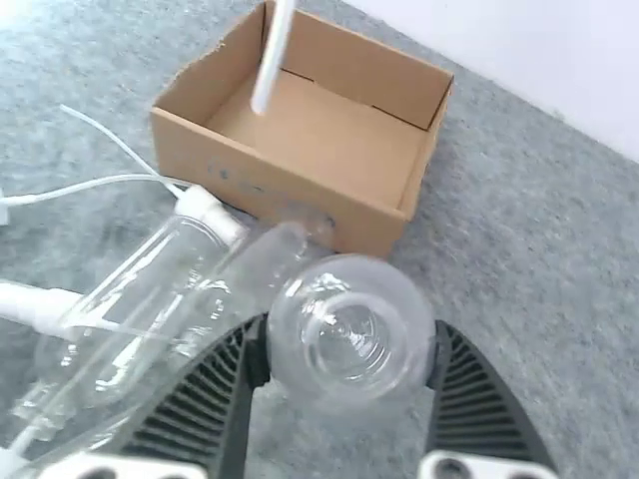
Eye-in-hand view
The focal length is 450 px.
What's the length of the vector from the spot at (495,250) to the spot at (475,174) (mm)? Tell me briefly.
Around 73mm, point to point.
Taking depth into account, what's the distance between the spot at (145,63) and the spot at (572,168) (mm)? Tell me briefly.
349mm or so.
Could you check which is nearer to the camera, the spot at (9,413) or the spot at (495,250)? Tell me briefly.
Going with the spot at (9,413).
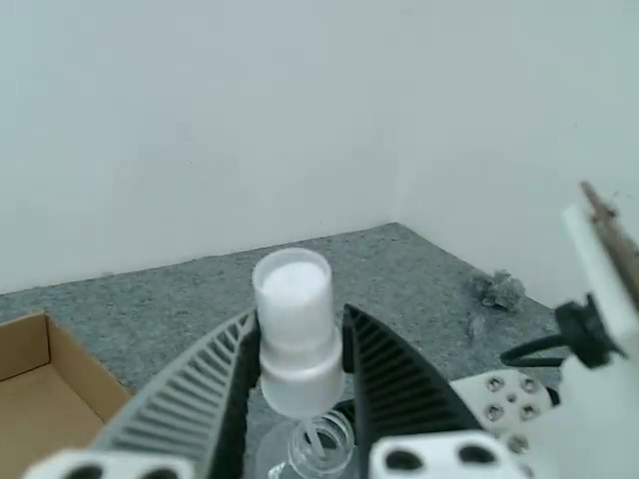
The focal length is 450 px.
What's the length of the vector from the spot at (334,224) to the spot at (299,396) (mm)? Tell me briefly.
Around 723mm, point to point.
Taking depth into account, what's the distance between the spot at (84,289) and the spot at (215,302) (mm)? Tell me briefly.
156mm or so.
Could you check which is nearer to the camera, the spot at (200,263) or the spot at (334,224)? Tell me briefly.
Going with the spot at (200,263).
